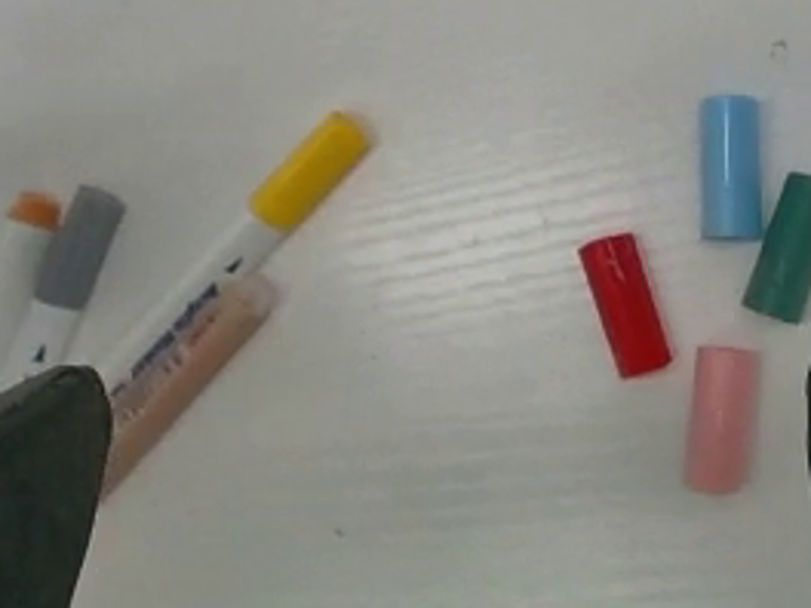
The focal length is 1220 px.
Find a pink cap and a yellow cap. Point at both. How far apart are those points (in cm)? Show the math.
Pink cap: pixel (723, 370), depth ≈ 25.8 cm
Yellow cap: pixel (327, 155), depth ≈ 28.4 cm
Offset in the image plane ≈ 9.9 cm
Depth offset = 28.4 - 25.8 = 2.6 cm
Distance = √(offset in the image plane² + depth offset²) = √(9.9² + 2.6²) = 10.2 cm
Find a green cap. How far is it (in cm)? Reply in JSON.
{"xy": [806, 210], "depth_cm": 25.0}
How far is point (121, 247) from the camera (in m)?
0.308
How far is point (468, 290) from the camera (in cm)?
27.9
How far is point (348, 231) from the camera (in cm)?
28.9
